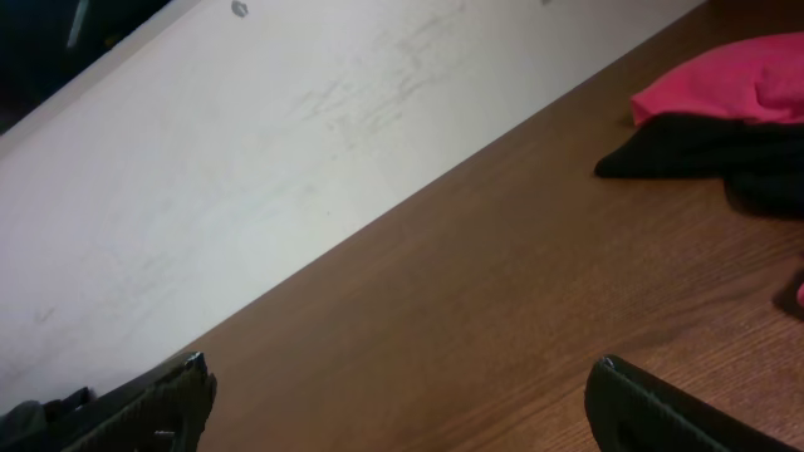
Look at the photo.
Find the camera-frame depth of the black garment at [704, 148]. approx. 333 millimetres
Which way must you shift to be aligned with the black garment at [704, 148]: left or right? right
